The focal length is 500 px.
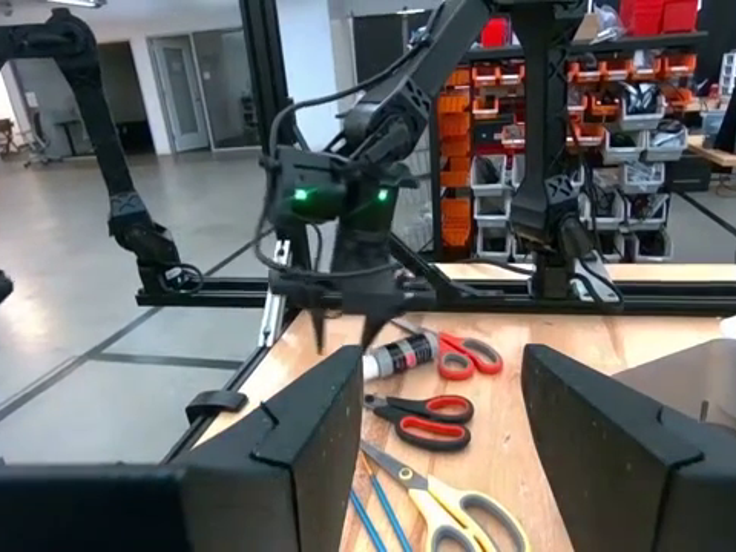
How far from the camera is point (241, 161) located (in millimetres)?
5688

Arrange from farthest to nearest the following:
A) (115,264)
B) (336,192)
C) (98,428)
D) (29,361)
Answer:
(115,264)
(29,361)
(98,428)
(336,192)

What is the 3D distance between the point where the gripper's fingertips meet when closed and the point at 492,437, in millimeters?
377

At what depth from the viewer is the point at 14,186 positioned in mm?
5444

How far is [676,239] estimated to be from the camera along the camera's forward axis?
2.946 meters

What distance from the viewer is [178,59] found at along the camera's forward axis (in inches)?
213.47

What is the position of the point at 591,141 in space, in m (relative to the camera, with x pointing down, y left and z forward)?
(-0.573, -0.953, 2.067)

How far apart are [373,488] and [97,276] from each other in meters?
3.681

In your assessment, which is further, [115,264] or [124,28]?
[124,28]

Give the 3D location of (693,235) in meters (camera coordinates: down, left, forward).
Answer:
(-0.254, -2.034, 2.975)

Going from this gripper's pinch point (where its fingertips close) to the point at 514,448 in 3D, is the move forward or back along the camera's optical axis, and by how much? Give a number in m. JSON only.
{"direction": "forward", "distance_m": 0.325}

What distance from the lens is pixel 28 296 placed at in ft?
10.820

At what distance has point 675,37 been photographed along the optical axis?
1820mm

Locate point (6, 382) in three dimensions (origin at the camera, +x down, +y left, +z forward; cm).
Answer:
(48.9, 165.2, 233.2)

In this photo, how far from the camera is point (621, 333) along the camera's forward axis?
1.939ft

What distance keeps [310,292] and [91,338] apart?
8.566 feet

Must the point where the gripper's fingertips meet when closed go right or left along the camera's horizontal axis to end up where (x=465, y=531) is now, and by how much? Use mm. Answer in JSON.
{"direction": "right", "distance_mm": 54}

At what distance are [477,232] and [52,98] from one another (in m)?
4.970

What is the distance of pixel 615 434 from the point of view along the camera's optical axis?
6.7cm

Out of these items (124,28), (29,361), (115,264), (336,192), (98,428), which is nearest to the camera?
(336,192)

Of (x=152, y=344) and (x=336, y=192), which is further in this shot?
(x=152, y=344)

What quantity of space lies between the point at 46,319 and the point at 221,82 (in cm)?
347.9

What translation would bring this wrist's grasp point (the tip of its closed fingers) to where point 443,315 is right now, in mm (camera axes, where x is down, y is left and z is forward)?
(35, -90, 577)

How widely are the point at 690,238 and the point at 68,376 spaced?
3.512 meters

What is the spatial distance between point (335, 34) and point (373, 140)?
172.38 inches

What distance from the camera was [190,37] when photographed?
5.348 metres

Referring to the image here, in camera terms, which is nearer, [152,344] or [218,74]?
[152,344]
